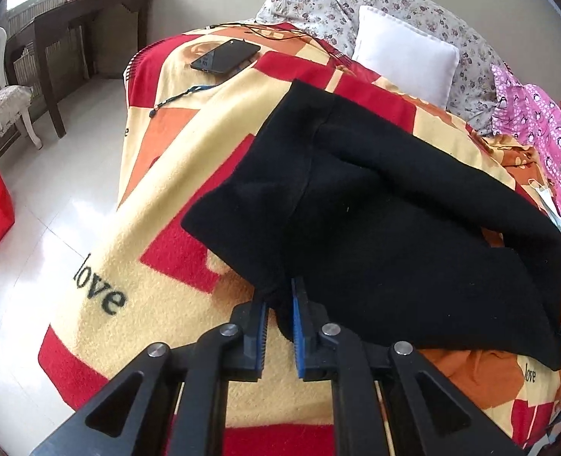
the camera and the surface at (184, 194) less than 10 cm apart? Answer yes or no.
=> no
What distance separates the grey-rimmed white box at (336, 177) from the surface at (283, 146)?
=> I can't find the grey-rimmed white box in this picture.
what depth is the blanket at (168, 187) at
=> approximately 16.7 cm
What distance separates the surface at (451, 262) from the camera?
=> approximately 16.6 cm
